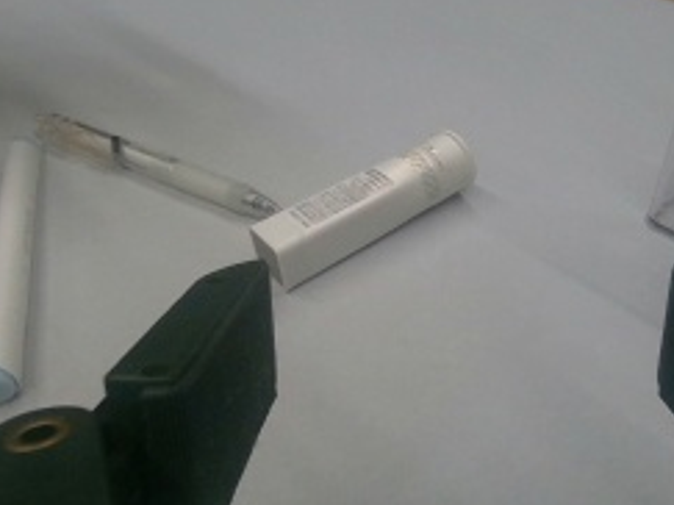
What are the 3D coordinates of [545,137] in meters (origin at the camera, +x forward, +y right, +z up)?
(0.280, 0.100, 0.055)

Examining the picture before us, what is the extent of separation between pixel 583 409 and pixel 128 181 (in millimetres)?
205

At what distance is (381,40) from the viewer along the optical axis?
0.38 meters

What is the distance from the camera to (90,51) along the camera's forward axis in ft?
1.24

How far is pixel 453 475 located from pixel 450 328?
0.05 metres

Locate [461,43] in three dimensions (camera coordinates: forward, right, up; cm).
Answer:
(36.9, 7.8, 13.0)

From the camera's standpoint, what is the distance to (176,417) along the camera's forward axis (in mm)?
64

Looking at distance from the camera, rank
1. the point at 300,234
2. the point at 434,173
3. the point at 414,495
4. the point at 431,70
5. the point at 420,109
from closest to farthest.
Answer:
the point at 414,495, the point at 300,234, the point at 434,173, the point at 420,109, the point at 431,70

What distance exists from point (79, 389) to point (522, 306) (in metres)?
0.14

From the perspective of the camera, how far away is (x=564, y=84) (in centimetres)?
32.1

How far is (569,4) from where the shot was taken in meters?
0.41

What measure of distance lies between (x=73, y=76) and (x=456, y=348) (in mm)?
277

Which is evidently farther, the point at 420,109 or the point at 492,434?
the point at 420,109

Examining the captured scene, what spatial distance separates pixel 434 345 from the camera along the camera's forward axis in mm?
189

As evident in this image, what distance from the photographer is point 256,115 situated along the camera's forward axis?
309mm

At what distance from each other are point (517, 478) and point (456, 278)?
0.08 m

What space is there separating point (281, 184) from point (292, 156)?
23mm

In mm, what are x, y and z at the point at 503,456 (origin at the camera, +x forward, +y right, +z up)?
(158, 45, -55)

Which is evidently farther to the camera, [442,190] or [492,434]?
[442,190]

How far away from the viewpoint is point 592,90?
314 millimetres

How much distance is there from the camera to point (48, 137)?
0.974ft

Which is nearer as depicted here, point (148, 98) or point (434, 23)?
point (148, 98)

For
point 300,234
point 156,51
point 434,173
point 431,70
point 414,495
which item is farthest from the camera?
point 156,51
